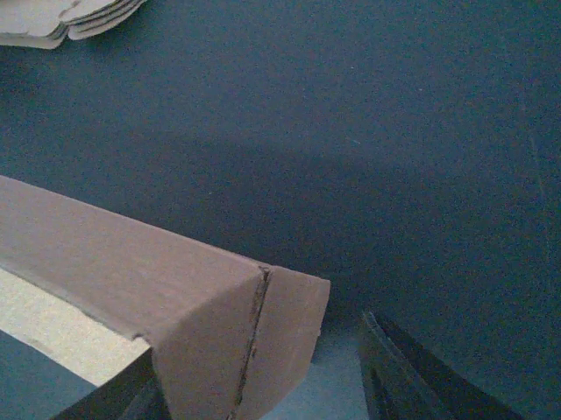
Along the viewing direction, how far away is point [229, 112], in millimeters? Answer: about 245 mm
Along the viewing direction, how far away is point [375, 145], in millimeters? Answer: about 214 mm
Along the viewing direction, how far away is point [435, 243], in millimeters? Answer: about 190 mm
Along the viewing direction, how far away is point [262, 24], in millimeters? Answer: about 261 mm
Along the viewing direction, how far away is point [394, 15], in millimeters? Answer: about 237 mm
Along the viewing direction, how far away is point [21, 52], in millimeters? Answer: about 316 mm
